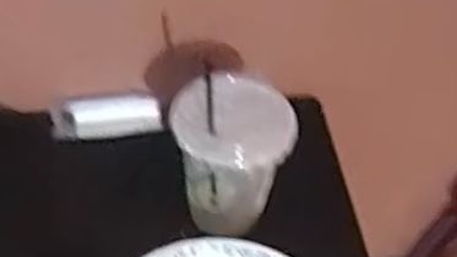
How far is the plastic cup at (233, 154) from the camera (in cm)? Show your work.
Endpoints: (235, 72), (235, 237)
True size ≈ 13.8 cm
Size in pixels = 237 - 72 = 165 px
Focal length ≈ 730 px
Distance from the camera = focal length · true size / size in pixels = 730 · 13.8 / 165 = 61.1 cm
